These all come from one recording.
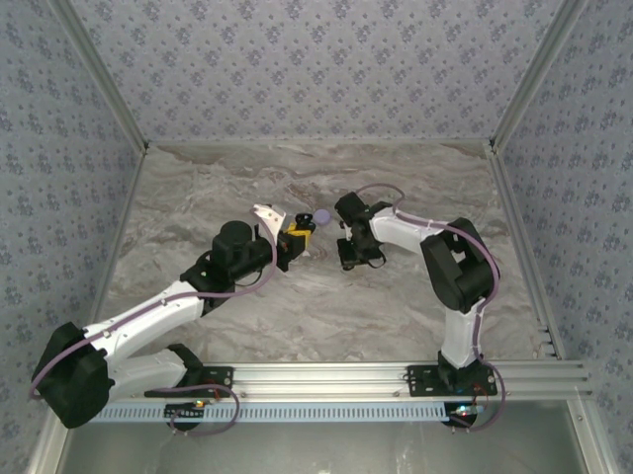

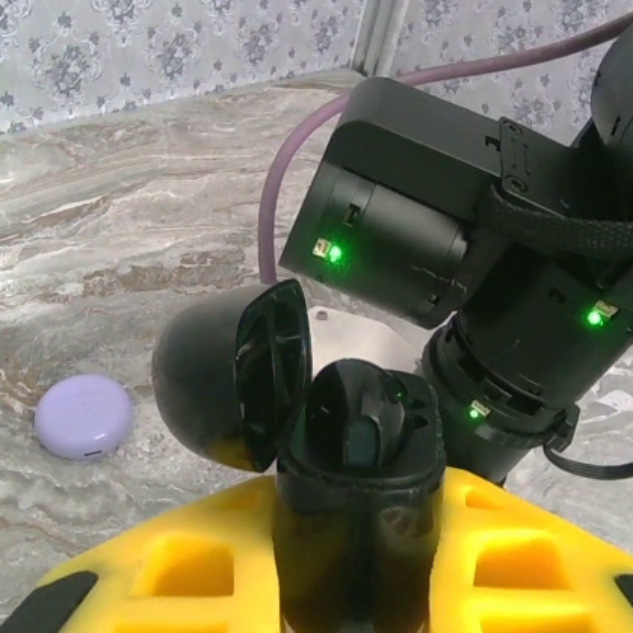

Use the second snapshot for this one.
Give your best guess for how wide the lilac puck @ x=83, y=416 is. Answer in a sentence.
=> Side to side, the width of the lilac puck @ x=83, y=416 is about 5.0 centimetres.
